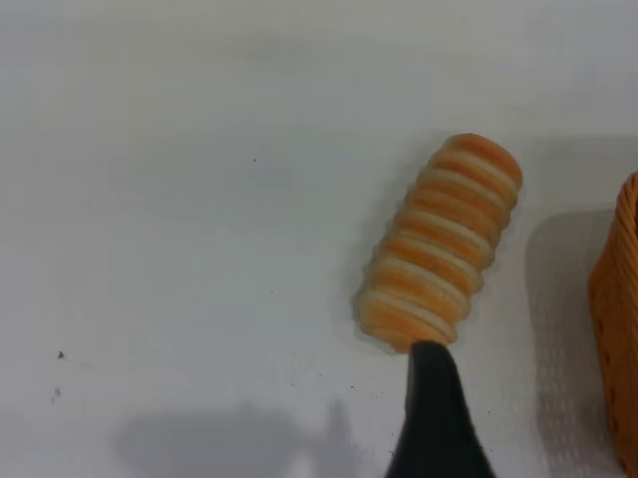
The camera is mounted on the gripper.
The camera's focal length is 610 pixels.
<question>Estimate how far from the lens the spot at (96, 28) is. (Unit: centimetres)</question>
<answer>Roughly 38.9 cm</answer>
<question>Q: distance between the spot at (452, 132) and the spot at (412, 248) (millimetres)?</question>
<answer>Roughly 108 mm</answer>
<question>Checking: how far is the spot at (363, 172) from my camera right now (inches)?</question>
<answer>Roughly 14.8 in</answer>
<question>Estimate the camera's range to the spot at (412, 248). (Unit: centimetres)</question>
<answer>Roughly 31.1 cm</answer>
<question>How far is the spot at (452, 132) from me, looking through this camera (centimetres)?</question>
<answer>Roughly 38.2 cm</answer>
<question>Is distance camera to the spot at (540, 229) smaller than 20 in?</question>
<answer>Yes</answer>
